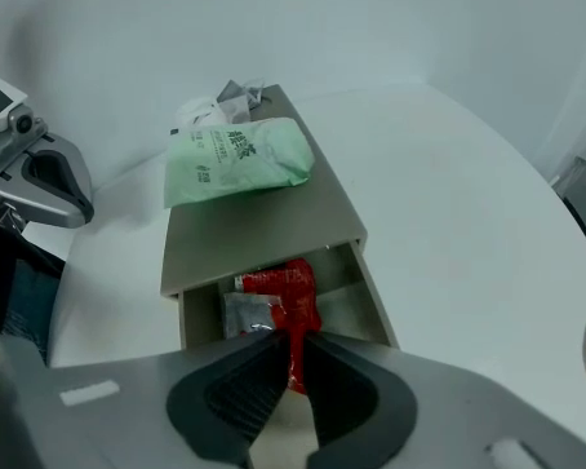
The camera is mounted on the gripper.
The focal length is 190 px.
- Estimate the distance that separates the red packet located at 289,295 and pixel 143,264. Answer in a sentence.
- distance from the red packet located at 289,295 to pixel 143,264 is roughly 20.5cm
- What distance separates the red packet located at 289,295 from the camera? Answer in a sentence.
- The camera is separated from the red packet located at 289,295 by 11.9cm.
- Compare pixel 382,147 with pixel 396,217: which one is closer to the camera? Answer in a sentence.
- When pixel 382,147 and pixel 396,217 are compared by distance to the camera, the closer is pixel 396,217.
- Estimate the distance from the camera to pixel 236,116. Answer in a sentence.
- From where the picture was taken, pixel 236,116 is about 15.5cm away.
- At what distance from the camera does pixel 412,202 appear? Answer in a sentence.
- The distance from the camera to pixel 412,202 comes out to 17.5cm.
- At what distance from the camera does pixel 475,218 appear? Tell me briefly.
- From the viewpoint of this photo, pixel 475,218 is 14.9cm away.
